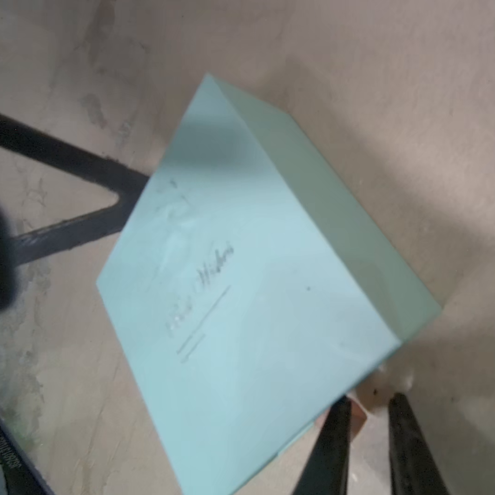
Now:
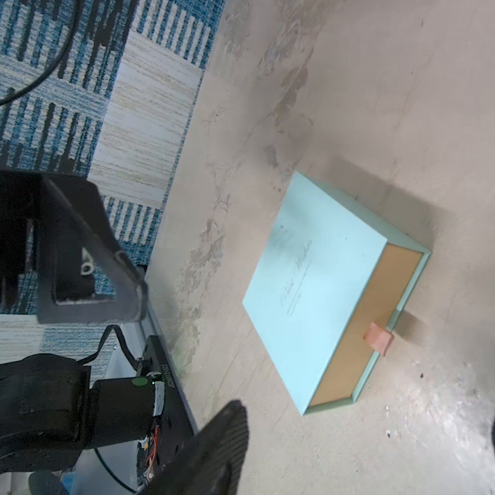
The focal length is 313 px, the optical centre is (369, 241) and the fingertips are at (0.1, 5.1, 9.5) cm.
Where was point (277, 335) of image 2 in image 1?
[161, 392]
